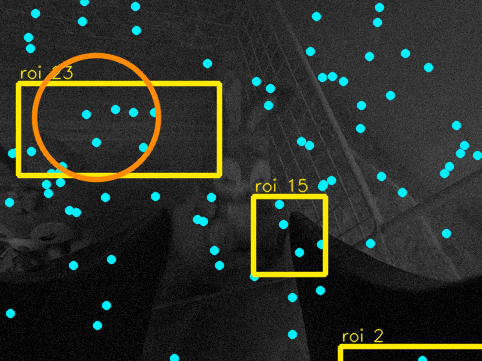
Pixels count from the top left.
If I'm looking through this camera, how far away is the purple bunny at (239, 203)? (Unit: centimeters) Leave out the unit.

13.2

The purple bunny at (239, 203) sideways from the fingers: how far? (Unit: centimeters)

right by 0.6

